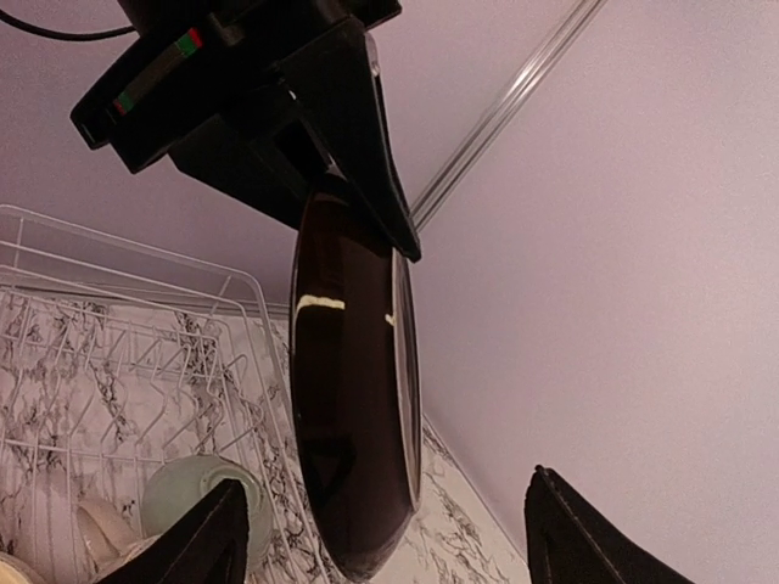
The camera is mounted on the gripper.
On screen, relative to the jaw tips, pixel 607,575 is lower.
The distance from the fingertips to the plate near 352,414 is 0.024 m.
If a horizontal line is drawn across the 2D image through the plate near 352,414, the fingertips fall below it.
